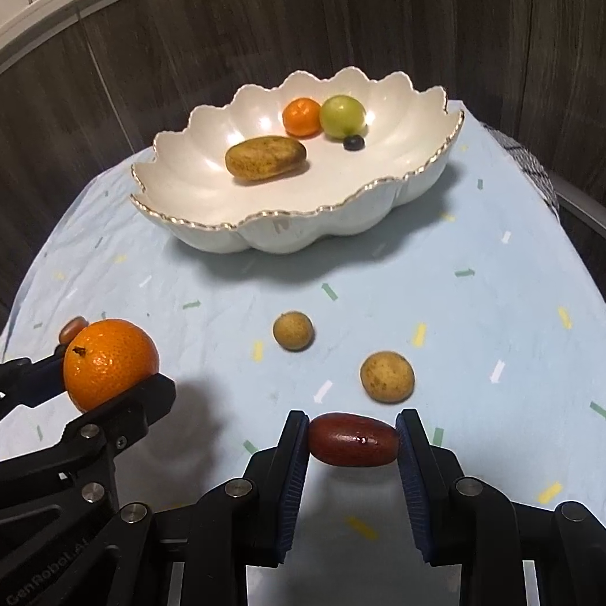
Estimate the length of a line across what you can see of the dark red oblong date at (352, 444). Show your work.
Actual size ≈ 1.8 cm
Edge pixels: (352, 467), (354, 414)
Size in pixels = sqrt((354 - 352)^2 + (467 - 414)^2) = 53 px
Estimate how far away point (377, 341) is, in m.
0.207
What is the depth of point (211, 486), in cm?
16.6
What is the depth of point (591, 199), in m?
0.341
